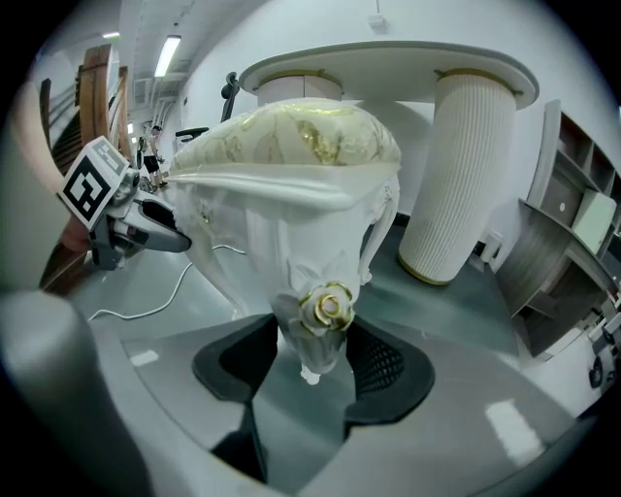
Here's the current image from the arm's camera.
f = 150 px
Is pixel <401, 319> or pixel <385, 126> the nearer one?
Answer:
pixel <401, 319>
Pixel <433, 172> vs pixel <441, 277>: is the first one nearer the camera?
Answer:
yes
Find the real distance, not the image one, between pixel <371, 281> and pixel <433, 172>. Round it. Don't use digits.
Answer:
forty-five centimetres
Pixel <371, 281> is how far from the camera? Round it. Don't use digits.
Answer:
fifty-two centimetres
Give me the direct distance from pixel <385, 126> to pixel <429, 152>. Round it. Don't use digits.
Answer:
forty-three centimetres
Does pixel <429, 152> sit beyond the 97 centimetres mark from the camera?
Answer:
no
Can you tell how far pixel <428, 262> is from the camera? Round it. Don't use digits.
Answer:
forty-six centimetres
